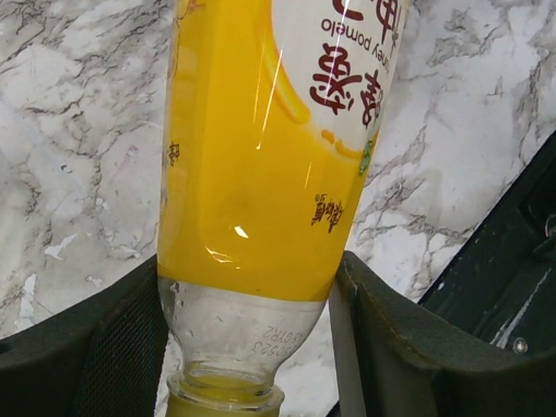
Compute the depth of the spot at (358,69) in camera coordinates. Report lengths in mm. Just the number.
112
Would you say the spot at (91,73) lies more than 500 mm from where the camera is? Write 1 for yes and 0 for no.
0
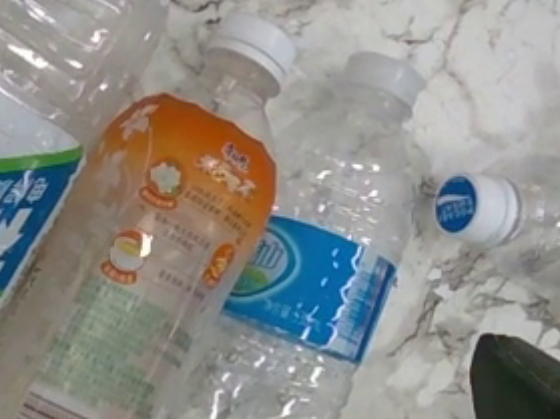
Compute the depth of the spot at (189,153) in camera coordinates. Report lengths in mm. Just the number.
279
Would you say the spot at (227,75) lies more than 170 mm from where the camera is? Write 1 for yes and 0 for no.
1
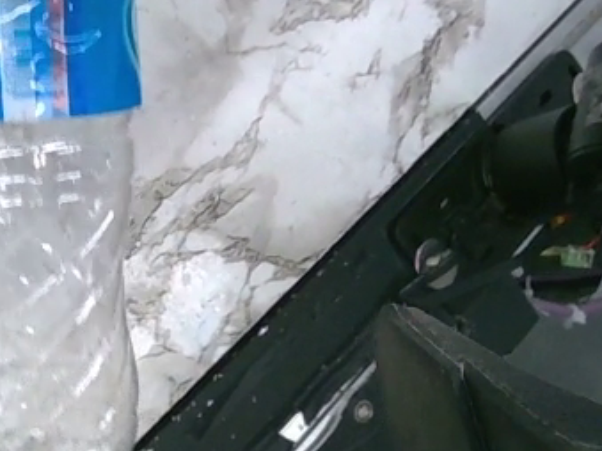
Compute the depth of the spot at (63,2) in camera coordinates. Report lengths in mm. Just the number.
163
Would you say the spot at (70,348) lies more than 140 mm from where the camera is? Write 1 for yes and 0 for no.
1
